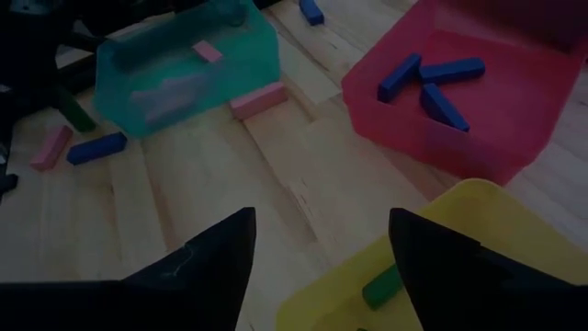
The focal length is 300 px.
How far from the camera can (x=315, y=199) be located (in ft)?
1.028

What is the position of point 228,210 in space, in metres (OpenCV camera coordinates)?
(-0.074, 0.047, 0.325)

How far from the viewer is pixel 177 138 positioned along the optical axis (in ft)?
1.344

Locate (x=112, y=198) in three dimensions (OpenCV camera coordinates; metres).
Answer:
(-0.227, 0.038, 0.366)

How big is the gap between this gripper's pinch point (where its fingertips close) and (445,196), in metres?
0.147

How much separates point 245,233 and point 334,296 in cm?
17.2

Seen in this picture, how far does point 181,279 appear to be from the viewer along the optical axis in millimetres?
58

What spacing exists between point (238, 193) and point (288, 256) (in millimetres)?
96

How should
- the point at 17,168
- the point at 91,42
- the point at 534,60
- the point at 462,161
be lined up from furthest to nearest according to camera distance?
the point at 91,42 → the point at 17,168 → the point at 534,60 → the point at 462,161

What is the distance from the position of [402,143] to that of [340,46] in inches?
8.98

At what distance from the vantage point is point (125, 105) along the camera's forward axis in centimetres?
38.8

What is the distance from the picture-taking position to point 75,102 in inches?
17.24

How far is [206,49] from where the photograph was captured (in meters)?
0.506

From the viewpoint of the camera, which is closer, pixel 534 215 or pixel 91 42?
pixel 534 215

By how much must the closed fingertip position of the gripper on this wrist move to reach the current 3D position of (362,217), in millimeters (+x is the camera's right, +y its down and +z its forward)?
(54, 31, 183)

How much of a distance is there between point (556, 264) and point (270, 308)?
0.694ft

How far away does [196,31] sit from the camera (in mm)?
533

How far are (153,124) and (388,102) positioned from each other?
31.8 cm

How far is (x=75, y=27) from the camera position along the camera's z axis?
0.733m

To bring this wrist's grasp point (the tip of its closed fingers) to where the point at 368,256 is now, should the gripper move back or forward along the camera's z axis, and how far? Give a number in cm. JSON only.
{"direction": "forward", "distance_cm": 10.1}

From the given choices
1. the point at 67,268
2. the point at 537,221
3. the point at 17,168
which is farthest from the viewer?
the point at 17,168

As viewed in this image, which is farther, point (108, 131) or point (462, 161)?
point (108, 131)

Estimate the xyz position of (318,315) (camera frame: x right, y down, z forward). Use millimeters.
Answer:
(18, 121, 242)

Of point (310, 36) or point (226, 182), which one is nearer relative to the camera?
point (226, 182)

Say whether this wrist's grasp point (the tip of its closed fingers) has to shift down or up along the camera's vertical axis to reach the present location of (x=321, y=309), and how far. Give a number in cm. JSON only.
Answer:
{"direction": "down", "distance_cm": 9.6}

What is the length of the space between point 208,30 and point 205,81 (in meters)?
0.194

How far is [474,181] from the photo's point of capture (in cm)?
21.9
